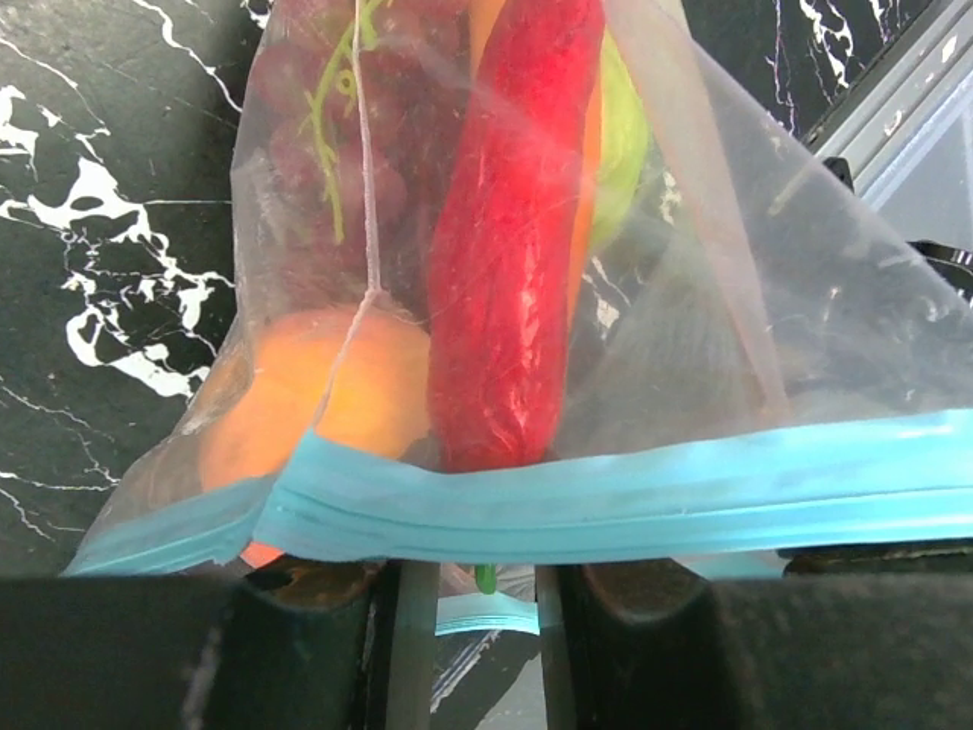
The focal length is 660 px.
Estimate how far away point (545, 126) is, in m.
0.129
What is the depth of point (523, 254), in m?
0.128
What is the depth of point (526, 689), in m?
0.451
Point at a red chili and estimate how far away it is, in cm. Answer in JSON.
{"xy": [500, 239], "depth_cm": 12.8}
